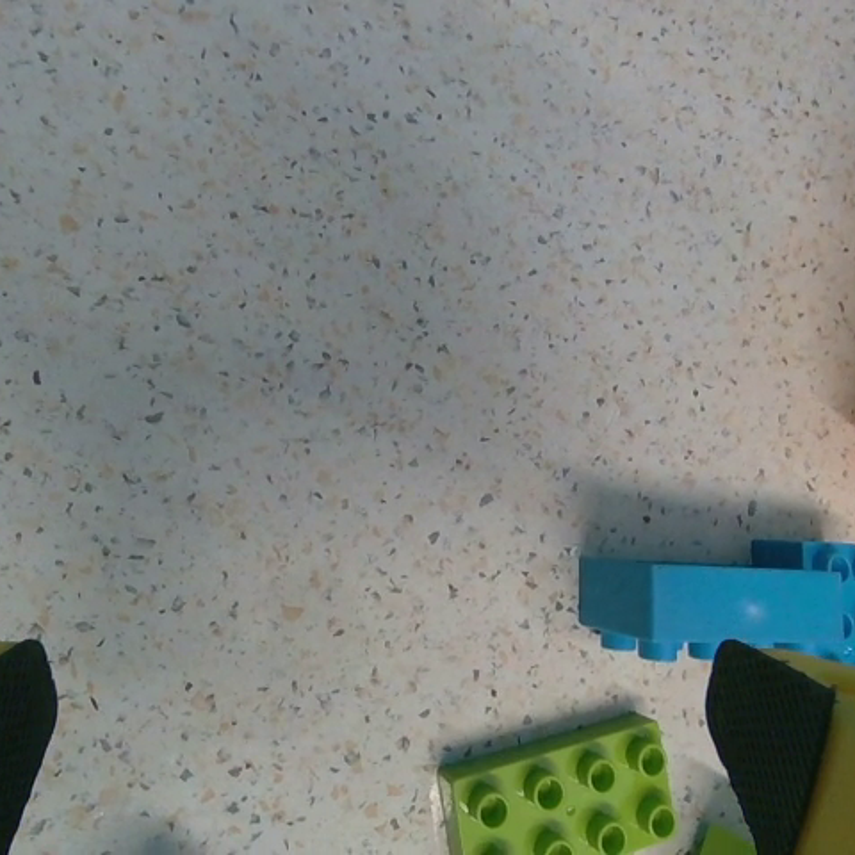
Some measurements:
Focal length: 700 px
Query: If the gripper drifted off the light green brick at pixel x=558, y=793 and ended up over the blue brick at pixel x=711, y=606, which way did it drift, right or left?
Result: right
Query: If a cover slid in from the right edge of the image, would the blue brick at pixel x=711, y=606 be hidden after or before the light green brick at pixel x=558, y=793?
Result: before
